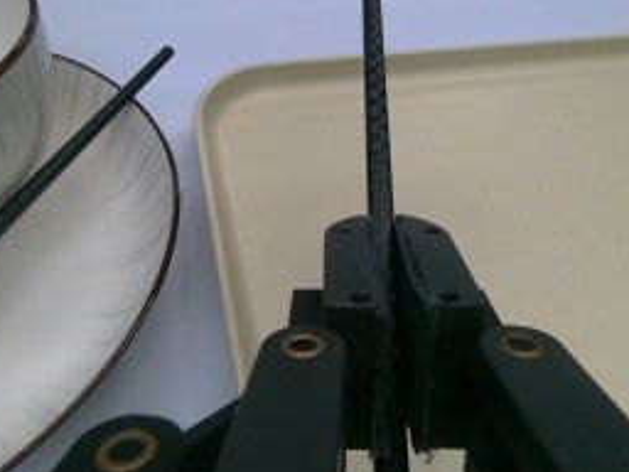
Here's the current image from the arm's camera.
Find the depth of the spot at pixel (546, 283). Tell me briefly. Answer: Looking through the camera, the spot at pixel (546, 283) is about 7.3 inches away.
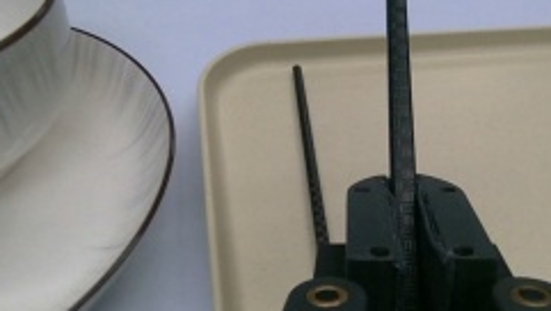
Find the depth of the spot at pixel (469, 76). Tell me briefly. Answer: Looking through the camera, the spot at pixel (469, 76) is about 10.2 inches away.
